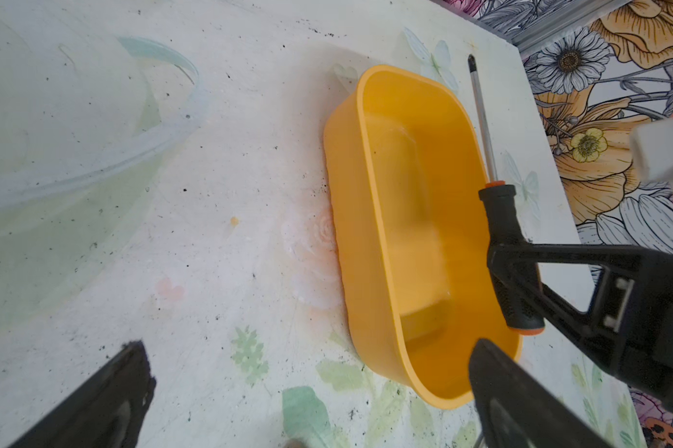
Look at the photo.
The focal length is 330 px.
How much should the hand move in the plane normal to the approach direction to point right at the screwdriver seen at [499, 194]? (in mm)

Move the gripper 138 millimetres to the right and 29 millimetres down.

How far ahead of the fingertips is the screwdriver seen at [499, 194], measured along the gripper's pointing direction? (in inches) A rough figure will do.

6 inches forward.

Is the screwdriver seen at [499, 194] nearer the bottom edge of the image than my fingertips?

No.

